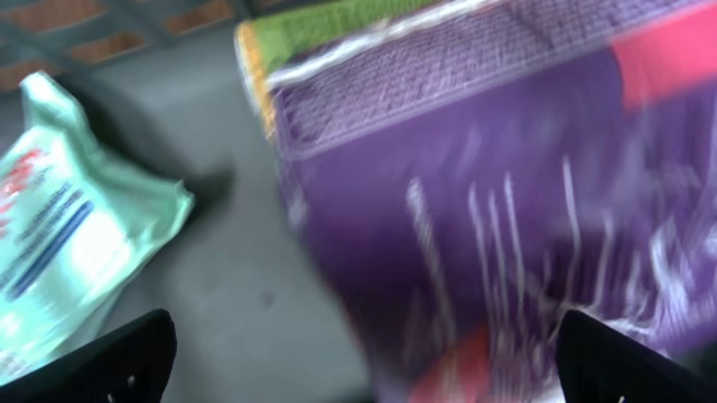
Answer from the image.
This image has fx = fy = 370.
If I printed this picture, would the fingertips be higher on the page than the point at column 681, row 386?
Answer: Yes.
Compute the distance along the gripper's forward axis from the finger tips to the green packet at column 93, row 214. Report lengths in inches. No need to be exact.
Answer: Around 2 in.
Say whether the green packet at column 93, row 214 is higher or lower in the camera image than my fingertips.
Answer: Higher.
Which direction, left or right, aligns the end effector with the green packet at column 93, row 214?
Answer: Left.
